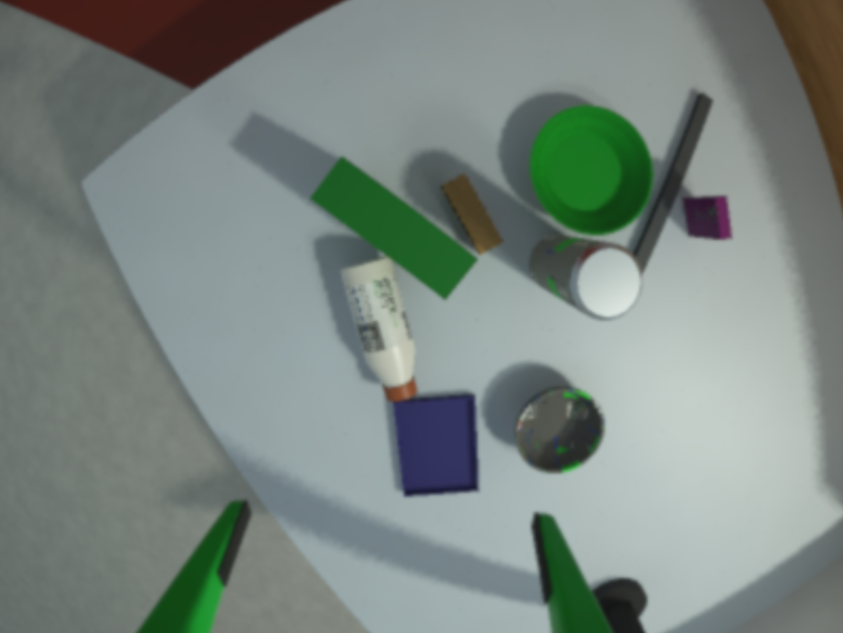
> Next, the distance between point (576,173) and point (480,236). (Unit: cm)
11.1
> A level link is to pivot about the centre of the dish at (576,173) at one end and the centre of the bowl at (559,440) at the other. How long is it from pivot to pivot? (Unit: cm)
24.1
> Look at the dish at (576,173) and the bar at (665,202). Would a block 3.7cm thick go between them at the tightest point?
no
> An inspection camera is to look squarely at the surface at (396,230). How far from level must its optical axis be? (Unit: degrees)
90
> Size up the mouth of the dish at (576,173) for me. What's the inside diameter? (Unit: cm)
11.2
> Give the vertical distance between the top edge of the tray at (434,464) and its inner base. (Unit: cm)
0.8
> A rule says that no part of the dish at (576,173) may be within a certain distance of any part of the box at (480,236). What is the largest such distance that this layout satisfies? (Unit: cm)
4.4
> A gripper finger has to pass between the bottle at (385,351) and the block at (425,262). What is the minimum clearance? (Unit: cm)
0.7
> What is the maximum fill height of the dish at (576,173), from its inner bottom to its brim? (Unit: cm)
2.4
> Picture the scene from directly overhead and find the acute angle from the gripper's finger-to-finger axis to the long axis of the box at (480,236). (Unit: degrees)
59
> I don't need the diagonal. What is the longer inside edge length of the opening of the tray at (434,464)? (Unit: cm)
10.1
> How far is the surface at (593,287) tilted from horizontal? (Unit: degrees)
0
